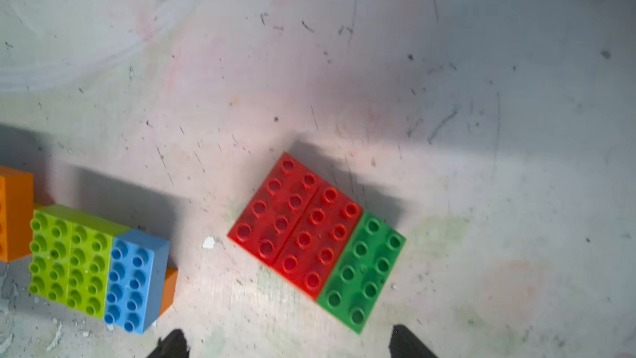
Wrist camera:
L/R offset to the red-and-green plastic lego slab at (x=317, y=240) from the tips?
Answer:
Approximately 2.1 centimeters to the right.
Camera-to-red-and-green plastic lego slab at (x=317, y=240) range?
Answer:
16.4 centimeters from the camera.
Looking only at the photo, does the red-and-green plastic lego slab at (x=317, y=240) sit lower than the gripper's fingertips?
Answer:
No.
